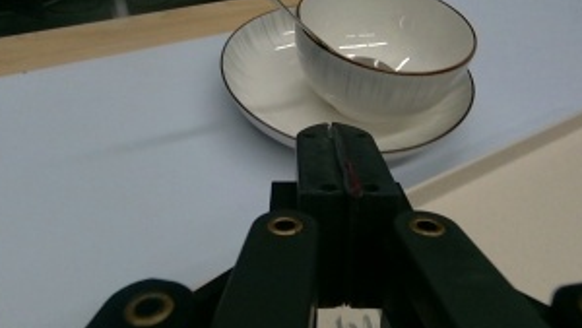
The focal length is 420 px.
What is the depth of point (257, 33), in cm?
34.1
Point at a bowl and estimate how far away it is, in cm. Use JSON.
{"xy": [385, 22], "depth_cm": 31.2}
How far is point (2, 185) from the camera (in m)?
0.243
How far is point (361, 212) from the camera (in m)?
0.080
